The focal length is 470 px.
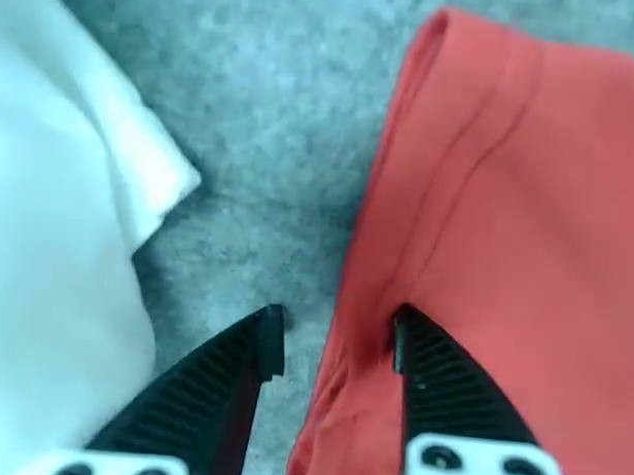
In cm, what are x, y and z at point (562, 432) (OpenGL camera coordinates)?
(7.3, -5.8, -14.2)

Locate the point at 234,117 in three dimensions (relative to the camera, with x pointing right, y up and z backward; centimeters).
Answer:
(-1.7, 2.4, -9.3)

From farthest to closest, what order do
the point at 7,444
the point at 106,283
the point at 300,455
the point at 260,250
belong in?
the point at 300,455 → the point at 260,250 → the point at 106,283 → the point at 7,444

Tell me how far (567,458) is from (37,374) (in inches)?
5.82

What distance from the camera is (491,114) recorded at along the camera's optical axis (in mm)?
91

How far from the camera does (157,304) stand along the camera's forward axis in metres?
0.117

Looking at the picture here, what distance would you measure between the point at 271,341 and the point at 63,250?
0.052 meters

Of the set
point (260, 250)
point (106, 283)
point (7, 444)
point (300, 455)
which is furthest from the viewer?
point (300, 455)

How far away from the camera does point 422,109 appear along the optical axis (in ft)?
0.296

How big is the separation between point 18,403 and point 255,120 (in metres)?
0.062

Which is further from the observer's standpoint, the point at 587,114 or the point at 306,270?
the point at 306,270

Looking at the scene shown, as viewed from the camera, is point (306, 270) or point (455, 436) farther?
point (306, 270)

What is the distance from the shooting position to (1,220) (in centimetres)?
6.4

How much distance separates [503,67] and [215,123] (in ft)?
0.182

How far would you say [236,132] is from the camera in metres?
0.095

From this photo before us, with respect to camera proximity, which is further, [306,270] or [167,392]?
[306,270]

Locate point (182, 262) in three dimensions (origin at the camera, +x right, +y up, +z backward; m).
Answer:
(-0.032, -0.006, -0.111)

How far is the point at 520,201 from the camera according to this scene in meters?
0.102

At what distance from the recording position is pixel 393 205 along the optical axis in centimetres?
10.0

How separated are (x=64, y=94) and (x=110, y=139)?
1.0cm

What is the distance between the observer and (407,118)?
91mm

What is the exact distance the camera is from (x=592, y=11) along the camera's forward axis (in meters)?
0.087

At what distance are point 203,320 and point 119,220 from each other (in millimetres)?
39
